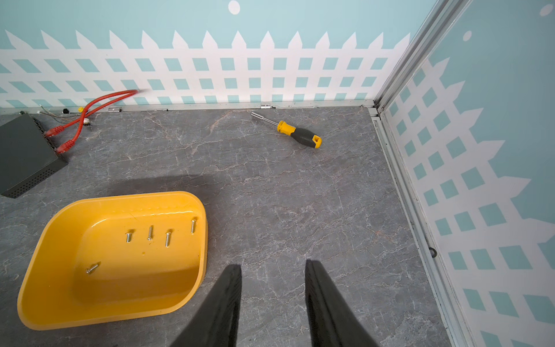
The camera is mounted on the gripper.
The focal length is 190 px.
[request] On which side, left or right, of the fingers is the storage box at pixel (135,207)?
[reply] left
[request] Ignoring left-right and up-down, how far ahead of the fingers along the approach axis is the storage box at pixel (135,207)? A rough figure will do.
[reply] 23cm
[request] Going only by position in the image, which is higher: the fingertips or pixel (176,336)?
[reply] the fingertips
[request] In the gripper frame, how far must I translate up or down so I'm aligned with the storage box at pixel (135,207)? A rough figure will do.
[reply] 13cm down
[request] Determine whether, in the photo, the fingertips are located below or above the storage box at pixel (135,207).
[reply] below
